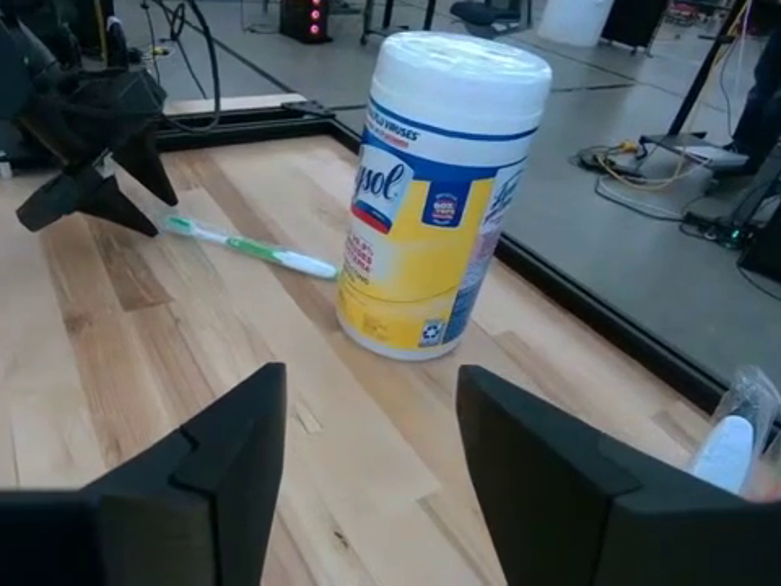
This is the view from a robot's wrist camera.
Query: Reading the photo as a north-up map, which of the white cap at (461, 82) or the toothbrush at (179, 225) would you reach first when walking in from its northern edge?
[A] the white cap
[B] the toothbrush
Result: [A]
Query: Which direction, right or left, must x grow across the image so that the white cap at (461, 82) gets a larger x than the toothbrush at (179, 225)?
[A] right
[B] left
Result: [A]
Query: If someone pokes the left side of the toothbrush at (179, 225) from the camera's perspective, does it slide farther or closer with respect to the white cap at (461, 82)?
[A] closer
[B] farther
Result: [A]
